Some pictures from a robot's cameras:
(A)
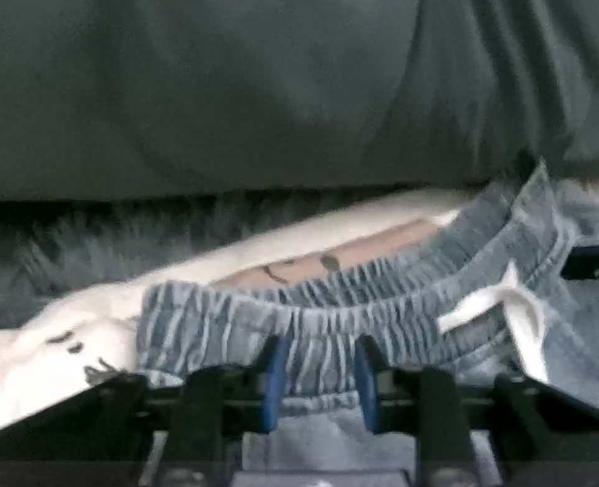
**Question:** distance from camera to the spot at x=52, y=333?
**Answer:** Approx. 18.2 cm.

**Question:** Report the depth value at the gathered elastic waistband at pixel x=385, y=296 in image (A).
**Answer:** Approx. 24.7 cm.

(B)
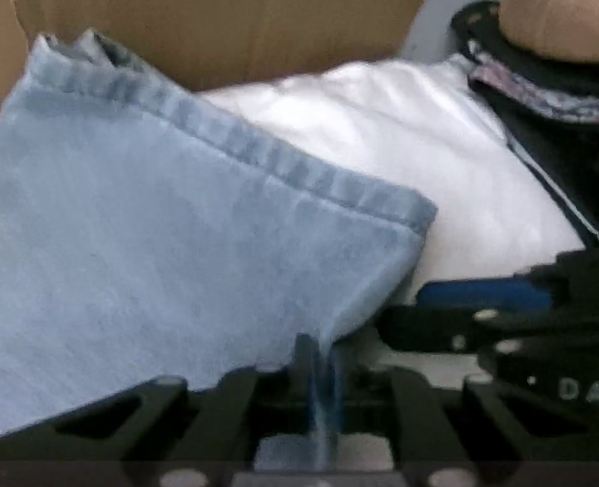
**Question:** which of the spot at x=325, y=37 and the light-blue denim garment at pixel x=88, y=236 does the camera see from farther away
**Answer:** The spot at x=325, y=37.

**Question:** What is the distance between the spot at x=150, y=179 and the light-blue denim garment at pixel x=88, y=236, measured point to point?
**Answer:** Approx. 3.6 cm.

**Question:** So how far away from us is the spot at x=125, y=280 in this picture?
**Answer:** Approx. 17.1 cm.

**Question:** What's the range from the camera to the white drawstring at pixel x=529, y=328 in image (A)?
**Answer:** Approx. 23.7 cm.

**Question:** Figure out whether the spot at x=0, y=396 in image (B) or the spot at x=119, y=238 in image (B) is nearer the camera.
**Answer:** The spot at x=0, y=396 in image (B).

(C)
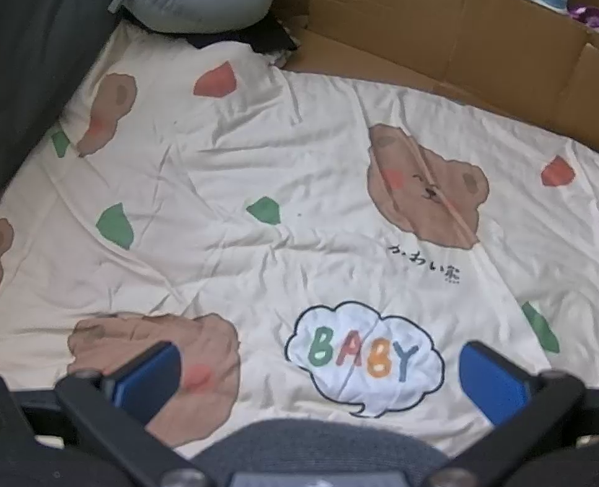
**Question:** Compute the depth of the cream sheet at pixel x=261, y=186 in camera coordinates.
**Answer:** Approx. 65.3 cm.

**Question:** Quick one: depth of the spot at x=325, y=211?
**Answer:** Approx. 63.7 cm.

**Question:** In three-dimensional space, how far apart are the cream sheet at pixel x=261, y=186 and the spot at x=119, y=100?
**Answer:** Approx. 28.6 cm.

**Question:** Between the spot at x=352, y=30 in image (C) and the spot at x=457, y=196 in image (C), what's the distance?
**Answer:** Approx. 40.7 cm.

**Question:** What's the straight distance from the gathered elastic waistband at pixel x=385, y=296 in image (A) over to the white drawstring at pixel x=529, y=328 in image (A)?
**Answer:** Approx. 8.7 cm.

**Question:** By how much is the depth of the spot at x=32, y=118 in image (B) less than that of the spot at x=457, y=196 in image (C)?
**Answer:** 46.1 cm.

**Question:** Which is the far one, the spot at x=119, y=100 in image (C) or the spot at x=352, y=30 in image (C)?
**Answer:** The spot at x=352, y=30 in image (C).

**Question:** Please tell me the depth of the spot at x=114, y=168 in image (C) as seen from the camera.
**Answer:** Approx. 65.1 cm.

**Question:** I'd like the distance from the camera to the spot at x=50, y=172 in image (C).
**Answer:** Approx. 65.6 cm.

